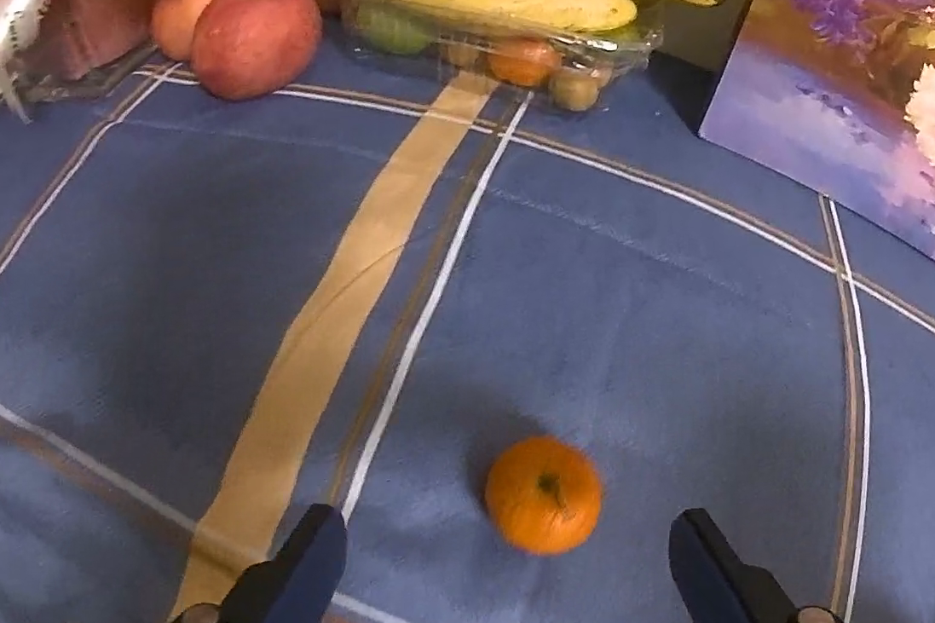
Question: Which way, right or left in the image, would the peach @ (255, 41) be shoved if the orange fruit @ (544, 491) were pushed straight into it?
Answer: left

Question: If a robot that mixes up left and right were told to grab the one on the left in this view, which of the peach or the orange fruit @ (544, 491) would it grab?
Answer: the orange fruit

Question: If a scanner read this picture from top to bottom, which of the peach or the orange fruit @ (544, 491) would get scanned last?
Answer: the orange fruit

